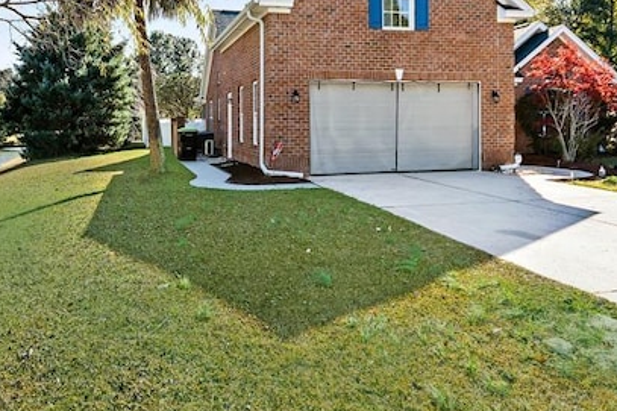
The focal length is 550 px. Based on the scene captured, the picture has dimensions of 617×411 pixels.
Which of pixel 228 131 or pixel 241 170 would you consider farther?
pixel 228 131

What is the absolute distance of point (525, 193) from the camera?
10.5m

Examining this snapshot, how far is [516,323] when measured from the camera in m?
4.21

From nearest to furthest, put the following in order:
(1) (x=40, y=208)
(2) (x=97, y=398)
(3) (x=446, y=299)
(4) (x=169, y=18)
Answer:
(2) (x=97, y=398), (3) (x=446, y=299), (1) (x=40, y=208), (4) (x=169, y=18)

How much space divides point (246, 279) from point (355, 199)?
4711 millimetres

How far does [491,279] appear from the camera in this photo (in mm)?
5179

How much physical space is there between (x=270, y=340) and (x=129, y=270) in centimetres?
236

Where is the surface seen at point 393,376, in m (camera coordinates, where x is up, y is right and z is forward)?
(-1.03, 0.51, 3.47)

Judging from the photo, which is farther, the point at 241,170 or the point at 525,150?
the point at 525,150

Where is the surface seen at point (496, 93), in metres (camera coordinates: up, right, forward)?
(2.86, 4.76, 14.08)

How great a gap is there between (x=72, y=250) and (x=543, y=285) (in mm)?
5144

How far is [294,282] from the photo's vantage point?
203 inches

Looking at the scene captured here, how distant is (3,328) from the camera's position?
434 centimetres

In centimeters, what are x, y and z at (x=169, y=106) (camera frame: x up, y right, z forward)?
(836, -1182, 4595)

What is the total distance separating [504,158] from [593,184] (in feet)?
9.19

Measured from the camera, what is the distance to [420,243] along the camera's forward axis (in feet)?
21.3

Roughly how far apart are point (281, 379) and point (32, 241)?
517cm

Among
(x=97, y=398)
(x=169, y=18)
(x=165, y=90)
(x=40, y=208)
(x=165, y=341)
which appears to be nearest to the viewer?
(x=97, y=398)

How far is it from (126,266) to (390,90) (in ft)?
30.2

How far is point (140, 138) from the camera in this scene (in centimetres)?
2909

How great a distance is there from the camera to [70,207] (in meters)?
9.72

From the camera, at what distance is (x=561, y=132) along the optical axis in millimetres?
16126

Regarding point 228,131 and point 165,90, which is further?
point 165,90
